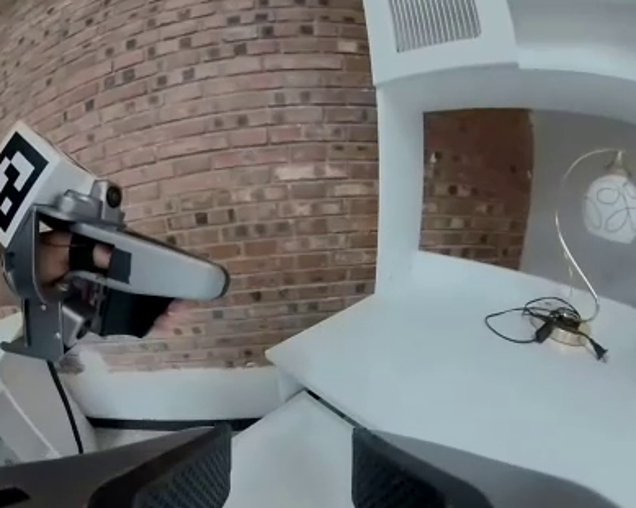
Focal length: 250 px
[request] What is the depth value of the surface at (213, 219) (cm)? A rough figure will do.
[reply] 79
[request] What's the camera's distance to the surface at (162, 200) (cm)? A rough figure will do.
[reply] 75
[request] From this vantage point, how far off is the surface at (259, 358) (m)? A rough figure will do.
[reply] 0.94
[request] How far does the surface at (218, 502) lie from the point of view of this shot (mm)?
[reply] 63
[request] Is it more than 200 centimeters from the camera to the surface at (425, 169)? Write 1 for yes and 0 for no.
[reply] 0
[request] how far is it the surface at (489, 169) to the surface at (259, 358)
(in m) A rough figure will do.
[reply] 1.22
